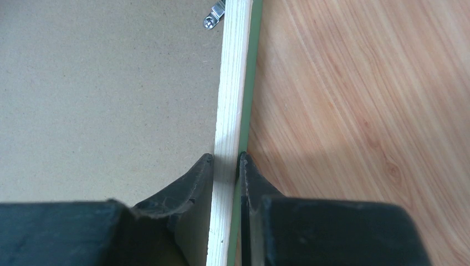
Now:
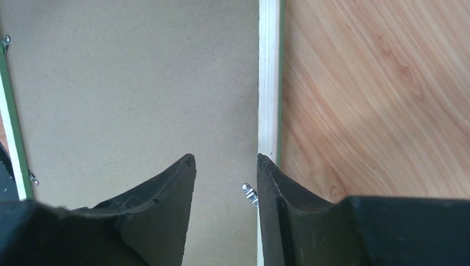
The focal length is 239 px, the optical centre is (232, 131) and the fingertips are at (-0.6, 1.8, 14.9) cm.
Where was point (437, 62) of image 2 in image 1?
[434, 168]
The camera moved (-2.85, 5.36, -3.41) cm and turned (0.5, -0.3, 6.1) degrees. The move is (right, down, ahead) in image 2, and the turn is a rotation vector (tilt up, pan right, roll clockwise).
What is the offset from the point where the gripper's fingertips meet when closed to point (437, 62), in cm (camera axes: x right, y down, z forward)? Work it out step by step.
Match in image 1: (434, 168)
Lens distortion: small
With the camera's turn undone = (434, 168) rotated by (-0.5, 0.3, -6.1) degrees = (439, 148)
Parallax in y = 148 − 62 = 86 px
Pixels from centre = 148 − 131 = 17 px
Depth = (focal length × move down − pixels from centre × move ahead) ÷ parallax = (239 × 5.36 − 17 × (-3.41)) ÷ 86 = (1281.04 − (-57.97)) ÷ 86 = 1339.01 ÷ 86 = 15.6 cm
Right of the camera ≈ 13.6 cm
Down from the camera ≈ -4.6 cm
From the fingertips = (right, down, depth) − fingertips = (13.6, -4.6, 15.6) − (-0.6, 1.8, 14.9) = (14.2, -6.4, 0.7) cm
Would closing now pinch that exact spot? no
